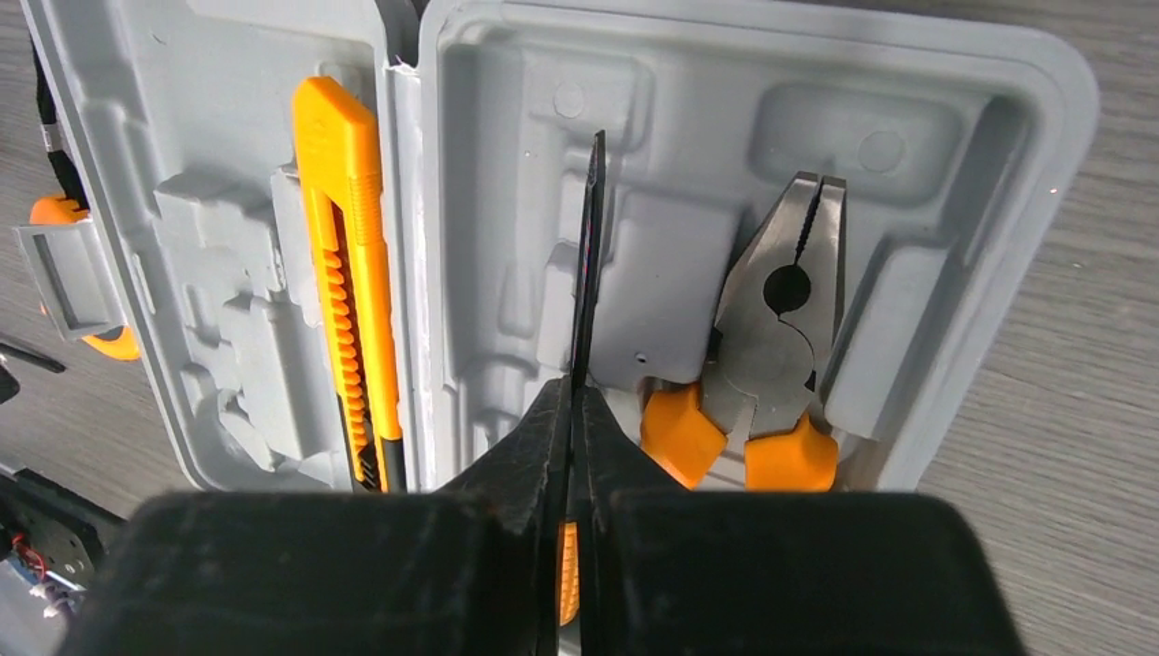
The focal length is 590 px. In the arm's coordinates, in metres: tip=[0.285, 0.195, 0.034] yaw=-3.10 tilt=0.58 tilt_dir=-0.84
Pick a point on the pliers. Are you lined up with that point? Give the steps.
Pliers: pixel (755, 399)
Going straight down, the gripper lands at: (592, 370)
Offset right in the image ≈ 0.044 m
Offset up in the image ≈ 0.009 m (measured parallel to the ground, though from here the point appears below the landing spot)
Image right, in the arm's axes = (cos(yaw), sin(yaw)) = (cos(-3.10), sin(-3.10)) = (-0.999, -0.042)
Image up, in the arm's axes = (-sin(yaw), cos(yaw)) = (0.042, -0.999)
Move = offset right * image right + offset up * image up = 0.044 * (-0.999, -0.042) + 0.009 * (0.042, -0.999) = (-0.044, -0.011) m
Target = tip + move = (0.285, 0.195) + (-0.044, -0.011) = (0.241, 0.184) m
Distance to move = sqrt((-0.044)^2 + (-0.011)^2) = 0.045 m
Lined up (within 0.02 m)? 0.045 >= 0.02, so no
